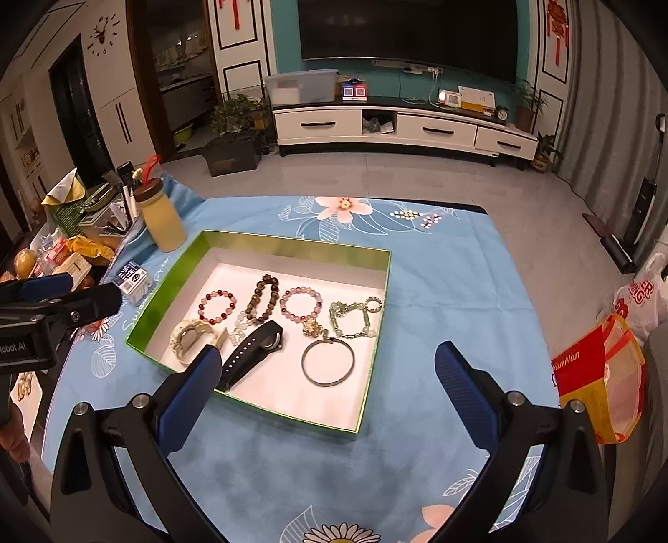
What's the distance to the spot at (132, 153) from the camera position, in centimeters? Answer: It's 196.6 cm away.
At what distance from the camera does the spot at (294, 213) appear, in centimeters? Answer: Roughly 49.0 cm from the viewpoint.
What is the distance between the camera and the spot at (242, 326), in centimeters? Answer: Maybe 32.0 cm.
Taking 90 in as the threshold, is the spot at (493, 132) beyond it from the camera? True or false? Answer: False
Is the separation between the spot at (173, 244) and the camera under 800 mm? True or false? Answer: True
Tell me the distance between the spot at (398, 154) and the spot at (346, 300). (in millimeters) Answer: Around 1715 mm, point to point.
